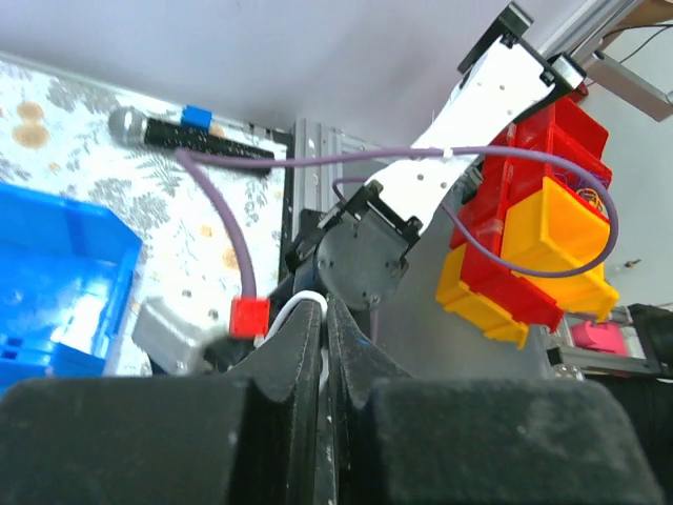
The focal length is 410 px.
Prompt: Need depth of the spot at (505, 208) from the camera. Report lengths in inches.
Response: 24.2 in

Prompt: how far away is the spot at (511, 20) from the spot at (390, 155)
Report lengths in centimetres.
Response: 14.9 cm

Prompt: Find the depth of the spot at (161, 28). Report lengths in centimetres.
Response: 56.7 cm

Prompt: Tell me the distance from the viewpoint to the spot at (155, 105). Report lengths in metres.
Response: 0.639 m

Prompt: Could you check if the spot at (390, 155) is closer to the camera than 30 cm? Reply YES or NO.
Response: NO

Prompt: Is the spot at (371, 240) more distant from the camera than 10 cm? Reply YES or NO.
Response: YES

